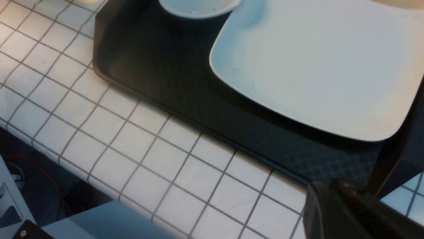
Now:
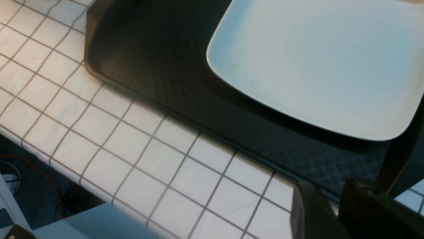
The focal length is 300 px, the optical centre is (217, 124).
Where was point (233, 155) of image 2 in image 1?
[233, 154]
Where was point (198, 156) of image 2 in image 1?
[201, 155]
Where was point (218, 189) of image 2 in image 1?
[220, 186]
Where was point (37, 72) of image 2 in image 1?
[47, 75]
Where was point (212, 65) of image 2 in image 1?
[214, 68]
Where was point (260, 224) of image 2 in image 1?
[259, 219]
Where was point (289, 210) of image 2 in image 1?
[286, 205]
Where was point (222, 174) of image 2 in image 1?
[223, 172]
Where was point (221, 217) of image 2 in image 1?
[222, 212]
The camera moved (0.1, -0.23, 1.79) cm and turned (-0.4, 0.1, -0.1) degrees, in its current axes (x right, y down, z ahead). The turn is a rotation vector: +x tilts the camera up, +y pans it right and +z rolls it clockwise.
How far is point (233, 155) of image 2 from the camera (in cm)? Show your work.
In image 1: (233, 154)
Lens distortion: small
With the camera's turn undone = (233, 154) rotated by (0.4, -0.1, 0.1) degrees = (232, 152)
Shift in y = 152 − 155 = -3 px, too small to triangulate
Estimated depth ≈ 34.7 cm
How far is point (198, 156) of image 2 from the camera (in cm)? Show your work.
In image 1: (201, 155)
Lens distortion: small
With the camera's turn undone = (201, 155) rotated by (0.4, -0.1, 0.1) degrees = (200, 153)
Shift in y = 153 − 156 = -3 px, too small to triangulate
Estimated depth ≈ 35.1 cm
